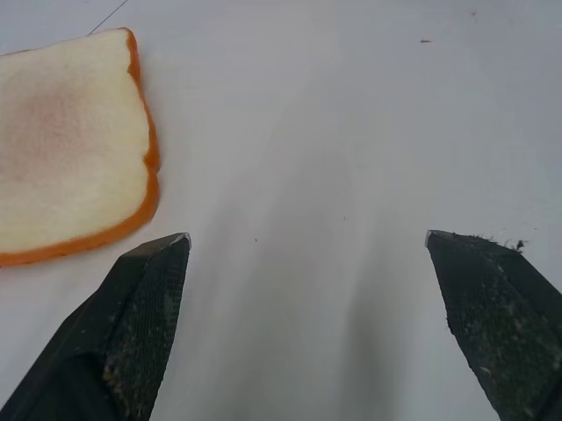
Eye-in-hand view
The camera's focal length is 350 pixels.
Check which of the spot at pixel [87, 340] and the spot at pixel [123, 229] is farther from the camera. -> The spot at pixel [123, 229].
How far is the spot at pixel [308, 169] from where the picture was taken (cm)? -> Roughly 18.4 cm.
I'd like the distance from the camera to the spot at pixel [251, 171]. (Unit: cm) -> Roughly 18.6 cm.
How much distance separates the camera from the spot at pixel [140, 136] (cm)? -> Roughly 18.7 cm.
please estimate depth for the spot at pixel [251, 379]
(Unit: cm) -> Roughly 13.3 cm.
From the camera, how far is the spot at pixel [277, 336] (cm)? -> Roughly 14.3 cm.
